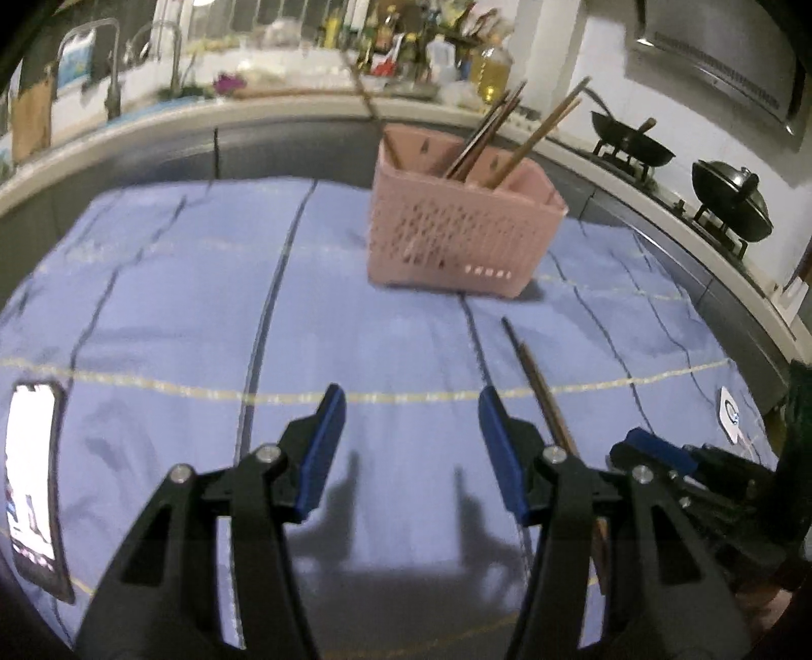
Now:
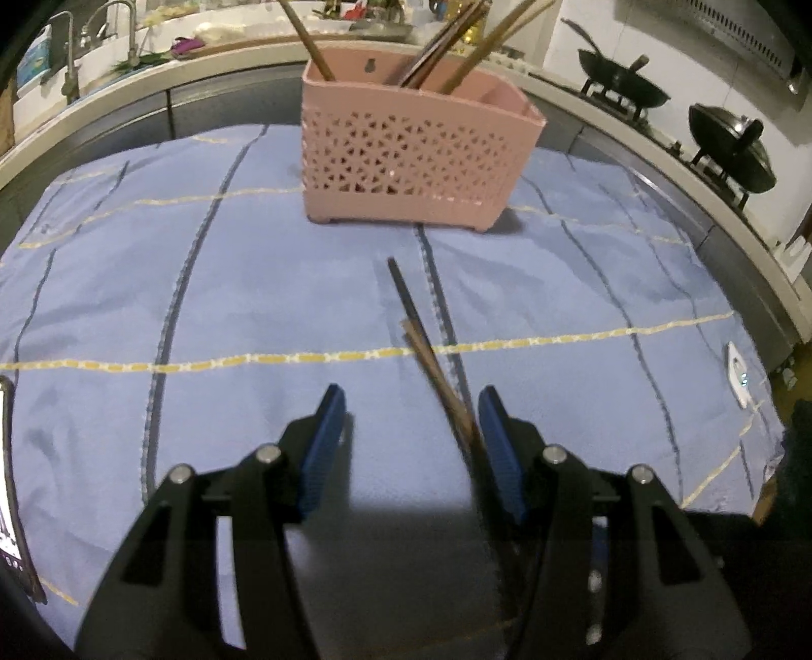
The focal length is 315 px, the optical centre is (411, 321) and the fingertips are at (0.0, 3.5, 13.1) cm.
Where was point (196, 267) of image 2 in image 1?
[274, 313]
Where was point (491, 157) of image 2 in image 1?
[523, 240]
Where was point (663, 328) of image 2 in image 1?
[659, 378]
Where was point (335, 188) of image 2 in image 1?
[398, 259]
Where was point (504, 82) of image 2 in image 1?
[532, 169]
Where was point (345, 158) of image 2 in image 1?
[408, 236]
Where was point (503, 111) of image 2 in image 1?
[534, 202]
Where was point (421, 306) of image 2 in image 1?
[467, 361]
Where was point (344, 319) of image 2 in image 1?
[408, 368]
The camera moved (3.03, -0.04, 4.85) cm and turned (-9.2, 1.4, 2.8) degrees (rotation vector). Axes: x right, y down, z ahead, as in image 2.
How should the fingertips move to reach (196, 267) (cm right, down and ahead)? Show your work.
In image 1: (274, 313)
Lens distortion: too large to triangulate
Depth ≈ 16.6 cm
Right of the camera ≈ -13.9 cm
Down from the camera ≈ -3.5 cm
From the fingertips = (right, down, depth) - fingertips = (-13.9, -3.5, 16.6) - (0.0, 3.5, 13.1) = (-13.9, -7.0, 3.5) cm
Between the fingers? no
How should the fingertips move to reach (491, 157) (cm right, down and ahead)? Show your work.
In image 1: (523, 240)
Lens distortion: noticeable, but triangulation still works here
With the camera's turn undone = (523, 240) rotated by (9.2, -1.4, -2.8) degrees = (515, 179)
Shift in x = 515 - 491 = 24 px
Pixels from centre = 515 - 411 = 104 px
Depth = (focal length * move right - pixels from centre * move ahead) / shift = (315 * 3.03 - 104 * 4.85) / 24 = (954.45 - 504.4) / 24 = 450.05 / 24 = 18.8 cm
Right of the camera ≈ 5.5 cm
Down from the camera ≈ -11.2 cm
From the fingertips = (right, down, depth) - fingertips = (5.5, -11.2, 18.8) - (0.0, 3.5, 13.1) = (5.5, -14.7, 5.7) cm
Between the fingers? no
